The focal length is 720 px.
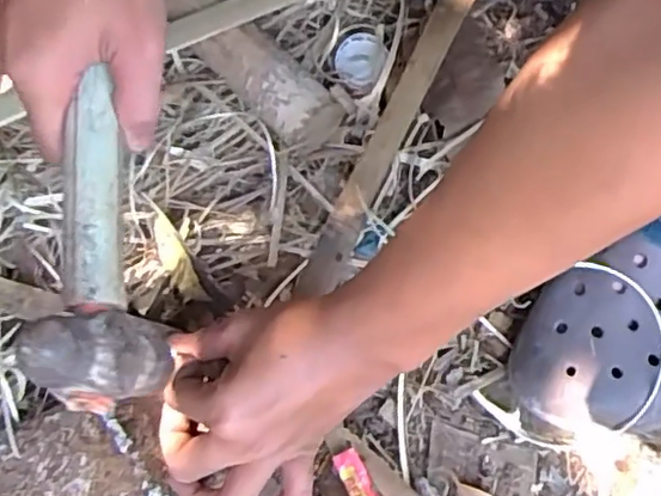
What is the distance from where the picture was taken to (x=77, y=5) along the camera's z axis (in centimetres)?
30.2

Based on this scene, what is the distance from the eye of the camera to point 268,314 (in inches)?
14.60

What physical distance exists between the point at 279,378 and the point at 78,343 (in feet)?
0.367

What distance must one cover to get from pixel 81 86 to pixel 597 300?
297 millimetres

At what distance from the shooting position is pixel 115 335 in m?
0.285

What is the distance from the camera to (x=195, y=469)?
37.1 centimetres

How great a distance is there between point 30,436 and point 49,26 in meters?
0.233

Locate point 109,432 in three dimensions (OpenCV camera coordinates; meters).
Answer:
(-0.127, 0.106, 0.408)

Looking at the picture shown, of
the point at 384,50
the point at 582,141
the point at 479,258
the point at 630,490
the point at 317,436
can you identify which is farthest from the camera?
the point at 384,50

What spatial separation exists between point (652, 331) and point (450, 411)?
0.131m

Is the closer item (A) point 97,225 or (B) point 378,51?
(A) point 97,225

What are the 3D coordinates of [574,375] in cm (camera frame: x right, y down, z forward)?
(14.1, 7.4, 40.5)

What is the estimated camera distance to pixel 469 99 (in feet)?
1.664

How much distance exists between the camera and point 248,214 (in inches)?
20.04

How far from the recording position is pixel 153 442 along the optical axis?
0.403 meters

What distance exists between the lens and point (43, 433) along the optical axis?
41.1cm

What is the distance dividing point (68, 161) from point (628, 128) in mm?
224

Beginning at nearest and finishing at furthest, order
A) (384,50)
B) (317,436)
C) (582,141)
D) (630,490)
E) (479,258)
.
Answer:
(582,141), (479,258), (317,436), (630,490), (384,50)

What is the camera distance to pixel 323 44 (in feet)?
1.764

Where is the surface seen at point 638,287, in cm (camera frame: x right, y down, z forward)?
(17.8, 2.3, 40.7)

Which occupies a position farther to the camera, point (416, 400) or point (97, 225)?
point (416, 400)

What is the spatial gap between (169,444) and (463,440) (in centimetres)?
18.2
